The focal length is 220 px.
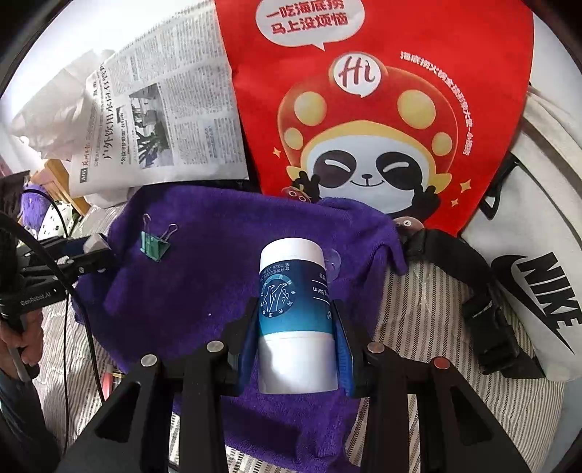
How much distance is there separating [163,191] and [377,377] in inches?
12.05

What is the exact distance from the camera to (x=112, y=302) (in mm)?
201

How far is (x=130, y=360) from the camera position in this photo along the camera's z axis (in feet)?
0.525

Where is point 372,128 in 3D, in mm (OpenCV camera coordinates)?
(56, -87, 141)

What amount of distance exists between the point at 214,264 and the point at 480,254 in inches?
10.67

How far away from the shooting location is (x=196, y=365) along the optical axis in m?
0.061

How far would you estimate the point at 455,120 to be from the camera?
107 millimetres

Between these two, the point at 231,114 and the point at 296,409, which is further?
the point at 231,114

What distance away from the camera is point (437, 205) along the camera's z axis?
0.565ft

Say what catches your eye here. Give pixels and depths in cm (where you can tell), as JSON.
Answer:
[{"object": "blue printed label", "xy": [294, 309], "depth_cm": 8.9}, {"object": "cartoon panda", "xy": [374, 108], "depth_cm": 12.8}, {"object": "black logo", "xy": [538, 284]}]

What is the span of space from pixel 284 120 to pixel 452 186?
152 millimetres

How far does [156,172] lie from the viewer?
0.750ft

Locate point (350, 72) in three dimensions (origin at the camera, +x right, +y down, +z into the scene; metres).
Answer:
(0.037, -0.118, 0.114)

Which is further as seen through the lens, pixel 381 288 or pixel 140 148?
pixel 140 148

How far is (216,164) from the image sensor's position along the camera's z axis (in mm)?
212

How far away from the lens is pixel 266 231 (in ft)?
0.742

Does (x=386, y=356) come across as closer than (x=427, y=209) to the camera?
Yes

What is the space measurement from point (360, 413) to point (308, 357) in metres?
0.111
